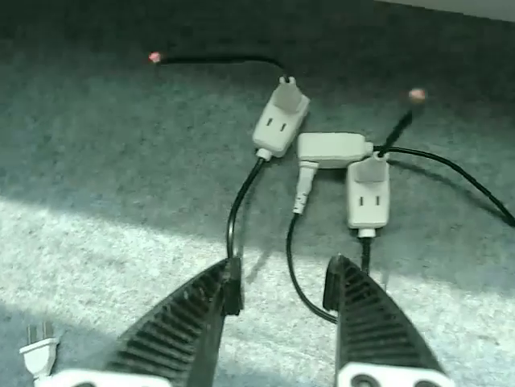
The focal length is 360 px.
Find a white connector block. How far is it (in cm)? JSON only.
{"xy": [330, 149], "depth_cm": 26.4}
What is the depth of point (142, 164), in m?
0.297
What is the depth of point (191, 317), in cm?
9.7
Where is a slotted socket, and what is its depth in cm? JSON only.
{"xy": [280, 121], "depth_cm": 28.2}
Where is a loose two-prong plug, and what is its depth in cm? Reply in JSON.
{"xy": [35, 354], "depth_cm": 27.3}
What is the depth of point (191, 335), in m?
0.091
